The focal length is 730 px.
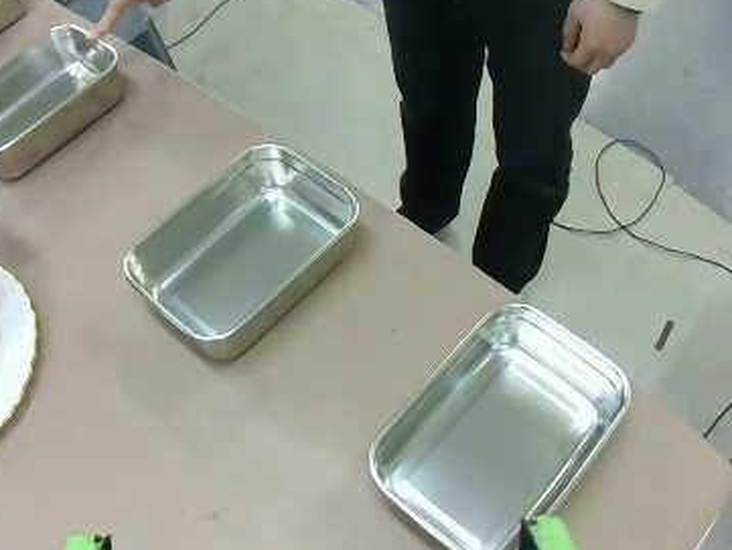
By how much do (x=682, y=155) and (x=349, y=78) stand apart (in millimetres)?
959

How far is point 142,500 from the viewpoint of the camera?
0.529 metres

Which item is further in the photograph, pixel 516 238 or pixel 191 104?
pixel 516 238

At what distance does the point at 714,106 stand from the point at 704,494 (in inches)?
70.53

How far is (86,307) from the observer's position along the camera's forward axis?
625mm

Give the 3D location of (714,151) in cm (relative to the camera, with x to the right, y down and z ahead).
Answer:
(98.3, -35.9, 188.9)

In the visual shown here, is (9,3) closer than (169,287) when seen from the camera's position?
No

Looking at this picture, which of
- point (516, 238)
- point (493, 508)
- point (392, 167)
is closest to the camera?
point (493, 508)

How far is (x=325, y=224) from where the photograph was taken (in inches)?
25.47

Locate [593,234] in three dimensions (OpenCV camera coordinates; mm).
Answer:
(560, -105, 1750)

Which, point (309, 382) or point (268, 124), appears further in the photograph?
point (268, 124)

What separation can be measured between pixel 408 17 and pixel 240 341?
2.375ft

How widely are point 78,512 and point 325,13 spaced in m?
2.002

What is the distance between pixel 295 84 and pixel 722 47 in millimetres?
1385

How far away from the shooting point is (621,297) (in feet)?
5.418

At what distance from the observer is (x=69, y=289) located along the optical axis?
0.636 metres

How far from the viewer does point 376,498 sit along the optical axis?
20.85 inches

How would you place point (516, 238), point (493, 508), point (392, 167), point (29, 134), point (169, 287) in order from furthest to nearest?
1. point (392, 167)
2. point (516, 238)
3. point (29, 134)
4. point (169, 287)
5. point (493, 508)

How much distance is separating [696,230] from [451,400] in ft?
4.734

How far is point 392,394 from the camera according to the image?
1.885 ft

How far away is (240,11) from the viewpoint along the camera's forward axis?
2268 mm

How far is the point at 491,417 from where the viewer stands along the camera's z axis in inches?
22.05

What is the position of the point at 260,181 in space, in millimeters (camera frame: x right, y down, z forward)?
(-95, -86, 660)
